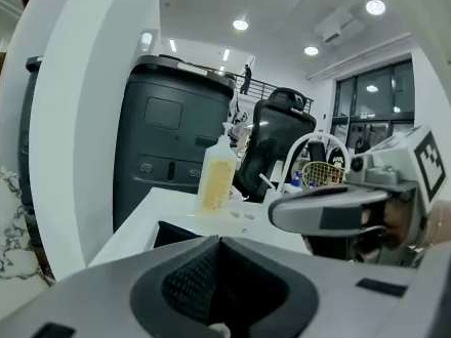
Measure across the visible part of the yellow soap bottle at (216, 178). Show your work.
Actual size ≈ 30.0 cm
Endpoints: (209, 214), (228, 123)
Apparent size = sqrt((228 - 209)^2 + (214 - 123)^2) = 93 px
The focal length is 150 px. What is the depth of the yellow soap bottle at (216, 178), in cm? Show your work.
Depth = focal length * actual size / apparent size = 150 * 30.0 / 93 = 48.4 cm
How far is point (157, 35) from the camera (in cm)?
151.3
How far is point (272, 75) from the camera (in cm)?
580.6
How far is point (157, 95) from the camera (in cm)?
62.3
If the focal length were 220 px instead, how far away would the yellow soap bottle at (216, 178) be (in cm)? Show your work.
Depth = focal length * actual size / apparent size = 220 * 30.0 / 93 = 71.0 cm
